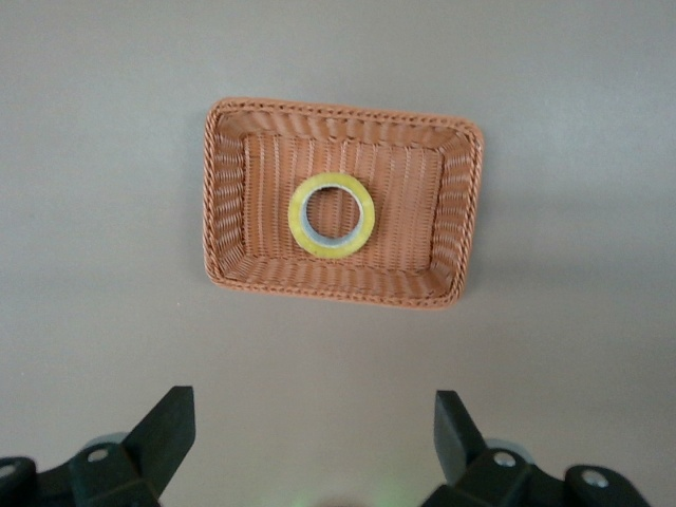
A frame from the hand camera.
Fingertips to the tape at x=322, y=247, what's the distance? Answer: 39.1 cm from the fingertips.
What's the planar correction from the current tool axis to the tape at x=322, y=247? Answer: Go 1.5 cm to the left and 4.2 cm up.
